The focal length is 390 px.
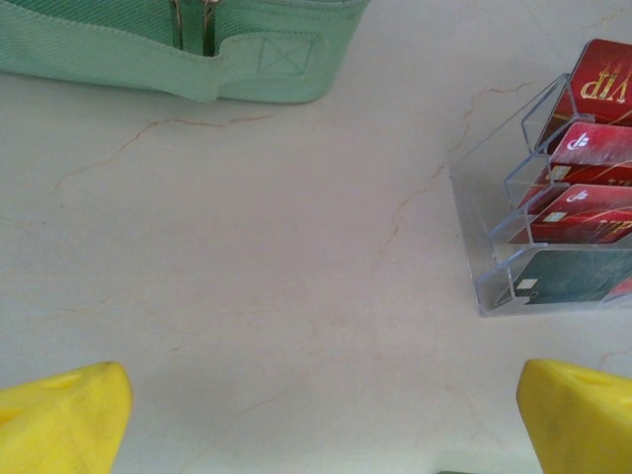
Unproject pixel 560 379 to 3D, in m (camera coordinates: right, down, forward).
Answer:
(0.049, 0.029, 0.078)

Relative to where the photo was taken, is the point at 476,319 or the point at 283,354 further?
the point at 476,319

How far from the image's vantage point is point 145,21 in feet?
0.56

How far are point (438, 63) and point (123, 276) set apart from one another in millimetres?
270

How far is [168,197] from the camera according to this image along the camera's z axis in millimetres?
213

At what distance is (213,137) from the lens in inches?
9.11

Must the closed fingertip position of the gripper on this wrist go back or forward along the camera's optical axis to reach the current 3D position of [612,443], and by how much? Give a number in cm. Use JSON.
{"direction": "back", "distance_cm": 2.9}

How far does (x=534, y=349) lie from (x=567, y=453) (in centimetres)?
18.9

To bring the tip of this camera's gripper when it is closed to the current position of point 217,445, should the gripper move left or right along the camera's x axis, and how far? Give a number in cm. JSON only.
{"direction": "left", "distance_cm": 4.8}

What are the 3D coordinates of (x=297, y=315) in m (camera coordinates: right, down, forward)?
(-0.010, 0.043, 0.210)

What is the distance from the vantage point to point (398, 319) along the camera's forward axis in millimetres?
225

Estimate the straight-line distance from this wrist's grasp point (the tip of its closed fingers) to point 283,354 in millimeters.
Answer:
113

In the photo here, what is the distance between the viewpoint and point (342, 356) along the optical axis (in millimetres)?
209

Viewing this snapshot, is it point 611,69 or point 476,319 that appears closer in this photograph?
point 611,69

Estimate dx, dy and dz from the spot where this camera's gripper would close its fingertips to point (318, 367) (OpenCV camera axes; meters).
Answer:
(-0.001, 0.034, 0.111)

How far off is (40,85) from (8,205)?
7.3 cm

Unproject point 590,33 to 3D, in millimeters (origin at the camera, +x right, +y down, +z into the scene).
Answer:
(264, -196, 371)

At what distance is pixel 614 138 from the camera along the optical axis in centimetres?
19.1

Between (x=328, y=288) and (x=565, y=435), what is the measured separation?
150mm

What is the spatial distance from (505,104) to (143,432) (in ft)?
1.08

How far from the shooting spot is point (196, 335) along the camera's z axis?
0.637 feet

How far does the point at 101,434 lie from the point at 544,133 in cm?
21.7

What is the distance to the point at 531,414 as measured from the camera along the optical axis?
0.09 m

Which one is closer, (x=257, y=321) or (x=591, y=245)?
(x=257, y=321)

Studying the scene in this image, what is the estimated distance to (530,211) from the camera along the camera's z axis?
21.1cm
